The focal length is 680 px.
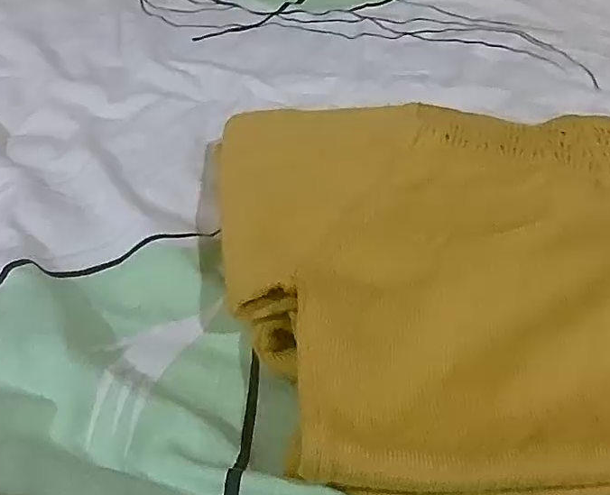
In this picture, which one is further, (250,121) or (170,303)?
(250,121)

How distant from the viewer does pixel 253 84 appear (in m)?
0.410

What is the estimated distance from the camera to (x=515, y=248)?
268 millimetres

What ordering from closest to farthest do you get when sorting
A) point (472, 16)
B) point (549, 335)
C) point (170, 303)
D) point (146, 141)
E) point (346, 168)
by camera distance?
point (549, 335) < point (170, 303) < point (346, 168) < point (146, 141) < point (472, 16)

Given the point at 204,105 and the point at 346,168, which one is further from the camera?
the point at 204,105

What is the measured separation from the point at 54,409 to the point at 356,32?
35.5 cm

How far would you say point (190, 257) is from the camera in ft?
0.944

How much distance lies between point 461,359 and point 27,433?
5.77 inches

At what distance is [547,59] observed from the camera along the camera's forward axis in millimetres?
437

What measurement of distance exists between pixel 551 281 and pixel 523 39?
272mm

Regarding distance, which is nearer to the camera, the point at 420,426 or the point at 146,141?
the point at 420,426

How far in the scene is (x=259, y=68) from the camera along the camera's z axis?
0.424 m

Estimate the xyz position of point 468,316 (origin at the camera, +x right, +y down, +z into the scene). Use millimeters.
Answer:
(60, 24, 240)

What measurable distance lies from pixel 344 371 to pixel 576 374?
0.283 ft

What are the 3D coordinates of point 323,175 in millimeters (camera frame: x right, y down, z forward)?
(8, -33, 303)

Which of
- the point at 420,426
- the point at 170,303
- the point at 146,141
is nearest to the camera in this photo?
the point at 420,426

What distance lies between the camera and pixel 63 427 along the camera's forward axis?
7.69 inches

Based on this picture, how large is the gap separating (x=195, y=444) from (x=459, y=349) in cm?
9.7

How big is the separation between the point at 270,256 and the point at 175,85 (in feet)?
0.639

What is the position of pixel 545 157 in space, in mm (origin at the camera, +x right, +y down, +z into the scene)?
(117, -47, 314)

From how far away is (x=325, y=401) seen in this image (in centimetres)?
20.3

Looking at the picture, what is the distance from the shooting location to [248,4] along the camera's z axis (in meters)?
0.501

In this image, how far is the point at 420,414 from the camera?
0.688 feet
